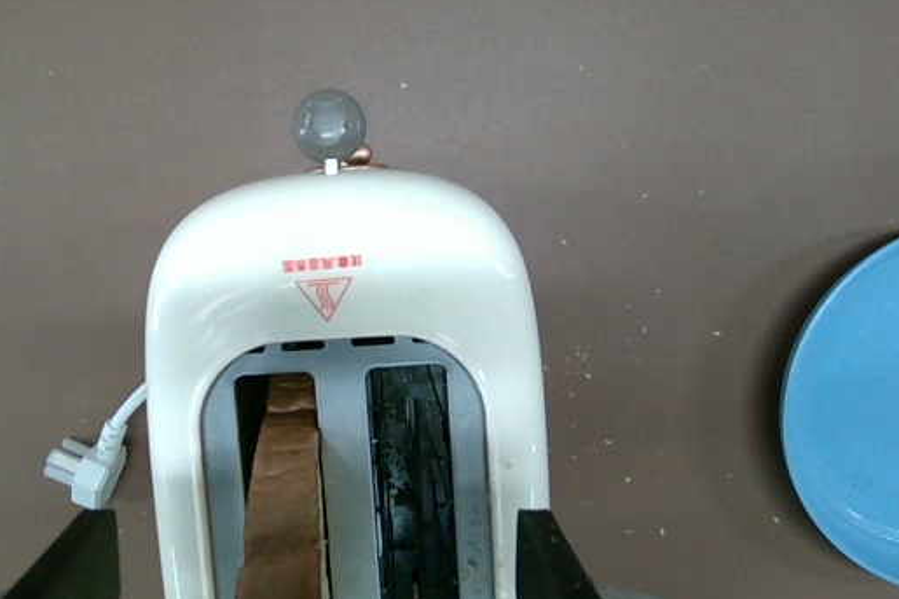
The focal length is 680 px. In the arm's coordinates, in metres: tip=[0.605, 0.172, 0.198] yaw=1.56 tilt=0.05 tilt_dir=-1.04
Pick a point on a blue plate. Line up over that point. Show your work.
Blue plate: at (850, 374)
Where the gripper would land: (327, 484)
Offset right in the image ~ 0.262 m
Offset up in the image ~ -0.024 m (as if seen from straight overhead; perspective puts the point's pixel above the landing spot)
Image right, in the arm's axes = (cos(yaw), sin(yaw)) = (cos(1.56), sin(1.56)) = (0.011, 1.000)
Image up, in the arm's axes = (-sin(yaw), cos(yaw)) = (-1.000, 0.011)
Move = offset right * image right + offset up * image up = 0.262 * (0.011, 1.000) + (-0.024) * (-1.000, 0.011) = (0.027, 0.262) m
New position = tip + move = (0.605, 0.172) + (0.027, 0.262) = (0.632, 0.434) m
Distance to move = sqrt(0.027**2 + 0.262**2) = 0.263 m
Lined up to begin with (within 0.02 m)? 0.263 >= 0.02, so no
